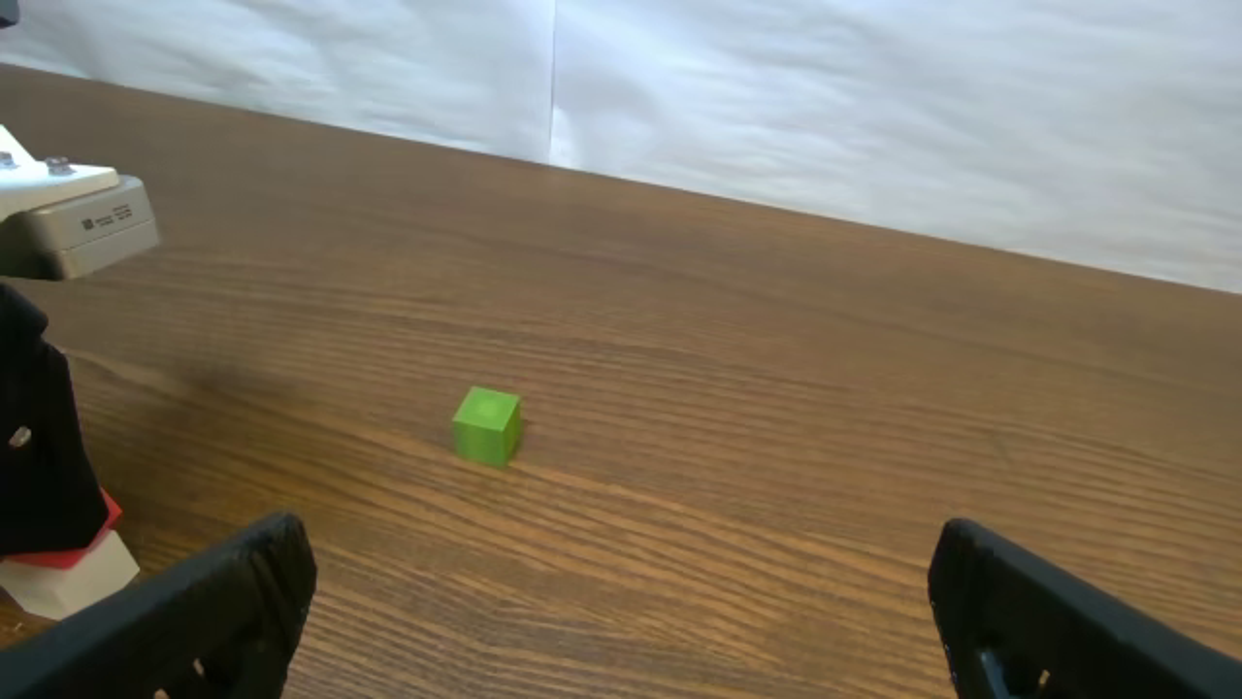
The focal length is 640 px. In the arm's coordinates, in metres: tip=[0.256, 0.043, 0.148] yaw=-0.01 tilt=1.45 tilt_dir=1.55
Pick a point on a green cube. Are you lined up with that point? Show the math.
Green cube: pixel (490, 414)
Going straight down, the gripper lands: below the image
Offset right in the image ≈ -0.057 m
Offset up in the image ≈ 0.179 m
Image right, in the arm's axes = (cos(yaw), sin(yaw)) = (cos(-0.01), sin(-0.01)) = (1.000, -0.010)
Image up, in the arm's axes = (-sin(yaw), cos(yaw)) = (0.010, 1.000)
Move = offset right · image right + offset up · image up = -0.057 · (1.000, -0.010) + 0.179 · (0.010, 1.000) = (-0.055, 0.180) m
Goal = tip + move = (0.256, 0.043) + (-0.055, 0.180) = (0.201, 0.223) m
Distance to move = √((-0.055)² + 0.180²) = 0.188 m
Lined up (within 0.02 m)? 0.188 ≥ 0.02, so no
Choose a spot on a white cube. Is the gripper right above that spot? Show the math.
White cube: pixel (53, 593)
Going straight down, the gripper lands: below the image
Offset right in the image ≈ -0.192 m
Offset up in the image ≈ 0.067 m
Image right, in the arm's axes = (cos(yaw), sin(yaw)) = (cos(-0.01), sin(-0.01)) = (1.000, -0.010)
Image up, in the arm's axes = (-sin(yaw), cos(yaw)) = (0.010, 1.000)
Move = offset right · image right + offset up · image up = -0.192 · (1.000, -0.010) + 0.067 · (0.010, 1.000) = (-0.191, 0.069) m
Goal = tip + move = (0.256, 0.043) + (-0.191, 0.069) = (0.065, 0.112) m
Distance to move = √((-0.191)² + 0.069²) = 0.203 m
Lined up (within 0.02 m)? 0.203 ≥ 0.02, so no
